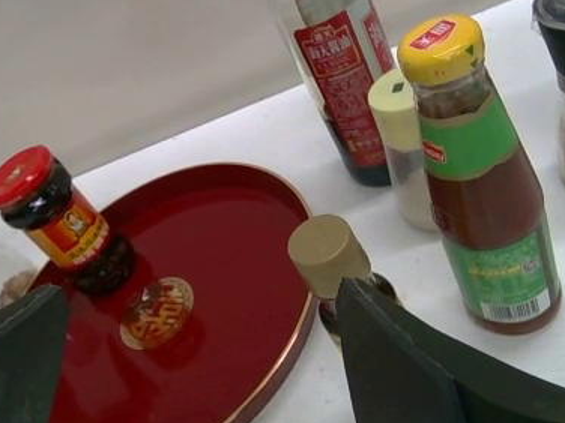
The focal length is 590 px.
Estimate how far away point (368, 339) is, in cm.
11.9
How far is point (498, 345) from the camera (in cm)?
33.8
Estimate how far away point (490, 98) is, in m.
0.245
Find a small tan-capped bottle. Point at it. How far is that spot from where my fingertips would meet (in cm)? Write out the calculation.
Where the fingertips would meet: at (200, 295), depth ≈ 14.9 cm
Small tan-capped bottle: at (331, 258), depth ≈ 23.8 cm
Ahead = object depth - fingertip depth = 23.8 - 14.9 = 8.9 cm
Right of the fingertips ≈ 4.9 cm
Down from the fingertips ≈ -0.3 cm
Total distance = √(ahead² + right² + down²) = √(8.9² + 4.9² + (-0.3)²) = 10.2 cm
